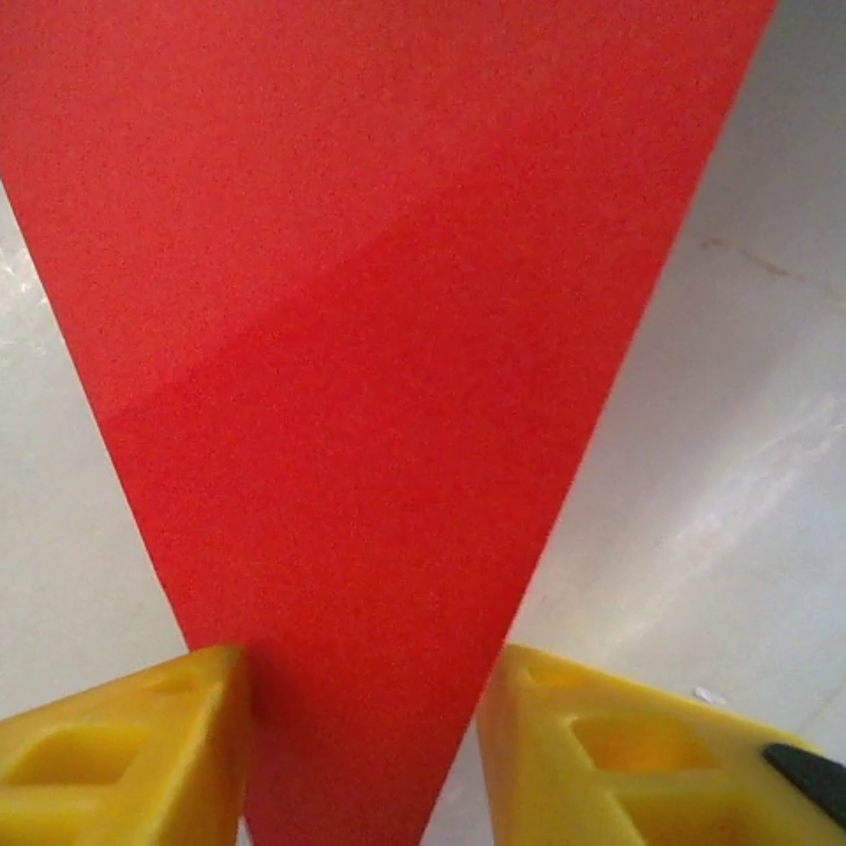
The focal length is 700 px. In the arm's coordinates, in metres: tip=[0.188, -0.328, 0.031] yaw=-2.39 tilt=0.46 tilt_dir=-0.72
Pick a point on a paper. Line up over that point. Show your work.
Paper: pixel (351, 318)
Going straight down, the gripper lands at: (363, 679)
Offset right in the image ≈ 0.000 m
Offset up in the image ≈ 0.050 m
Image right, in the arm's axes = (cos(yaw), sin(yaw)) = (cos(-2.39), sin(-2.39)) = (-0.731, -0.683)
Image up, in the arm's axes = (-sin(yaw), cos(yaw)) = (0.683, -0.731)
Move = offset right · image right + offset up · image up = 0.000 · (-0.731, -0.683) + 0.050 · (0.683, -0.731) = (0.034, -0.037) m
New position = tip + move = (0.188, -0.328) + (0.034, -0.037) = (0.222, -0.365) m
Distance to move = √(0.034² + (-0.037)²) = 0.050 m
Already lined up (within 0.02 m)? 0.050 ≥ 0.02, so no
